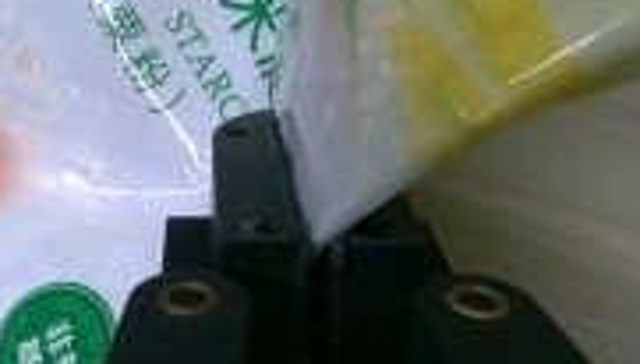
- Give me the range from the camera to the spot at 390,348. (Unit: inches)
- 3.1 in.
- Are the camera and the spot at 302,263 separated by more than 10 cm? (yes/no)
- No.
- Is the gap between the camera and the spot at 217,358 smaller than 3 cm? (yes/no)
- No.
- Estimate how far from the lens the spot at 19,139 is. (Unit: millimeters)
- 160 mm.
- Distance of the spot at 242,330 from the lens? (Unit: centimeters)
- 6.7 cm.
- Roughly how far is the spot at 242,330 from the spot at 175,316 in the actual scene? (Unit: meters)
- 0.006 m.
